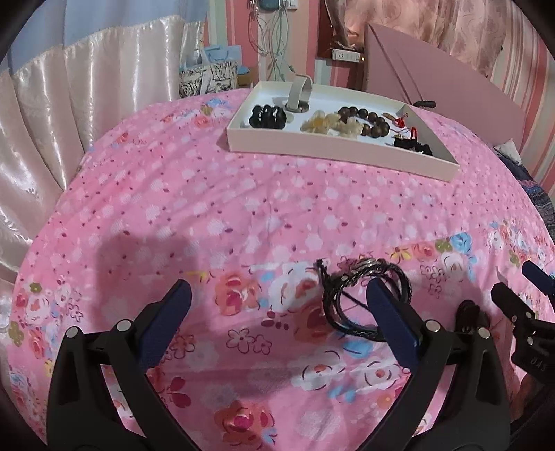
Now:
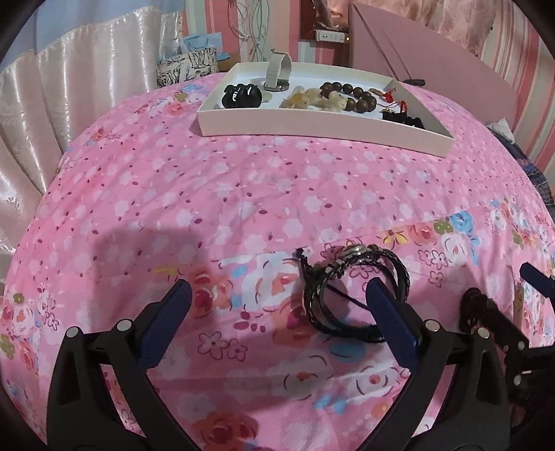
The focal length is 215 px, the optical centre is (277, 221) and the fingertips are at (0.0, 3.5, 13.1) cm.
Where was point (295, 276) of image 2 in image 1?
[315, 283]
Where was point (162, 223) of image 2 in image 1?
[194, 230]
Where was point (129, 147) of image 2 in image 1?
[157, 155]
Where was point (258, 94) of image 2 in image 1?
[284, 117]
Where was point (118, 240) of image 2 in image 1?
[148, 242]
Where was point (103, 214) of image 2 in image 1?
[134, 216]
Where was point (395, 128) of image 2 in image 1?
[405, 155]
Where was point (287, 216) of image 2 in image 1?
[308, 231]
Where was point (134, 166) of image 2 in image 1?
[165, 174]
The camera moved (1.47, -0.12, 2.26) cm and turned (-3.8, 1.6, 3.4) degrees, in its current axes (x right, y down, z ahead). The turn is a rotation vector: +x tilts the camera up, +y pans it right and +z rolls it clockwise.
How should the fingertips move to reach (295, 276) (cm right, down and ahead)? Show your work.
Match in image 1: (315, 283)
Lens distortion: too large to triangulate
Depth by eye ≈ 13.3 cm
Right of the camera = (x - centre x) · depth / focal length = (295 - 277) · 13.3 / 215 = 1.1 cm
Down from the camera = (y - centre y) · depth / focal length = (276 - 221) · 13.3 / 215 = 3.4 cm
Offset = (right, down, depth) - fingertips = (1.1, 3.4, 13.3) - (0.0, 3.5, 13.1) = (1.1, -0.1, 0.2) cm
Between the fingers? yes
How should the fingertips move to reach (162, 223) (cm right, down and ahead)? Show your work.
Match in image 1: (194, 230)
Lens distortion: too large to triangulate
Depth by eye ≈ 15.6 cm
Right of the camera ≈ -9.3 cm
Down from the camera ≈ 0.2 cm
Offset = (right, down, depth) - fingertips = (-9.3, 0.2, 15.6) - (0.0, 3.5, 13.1) = (-9.3, -3.3, 2.5) cm
Between the fingers? no
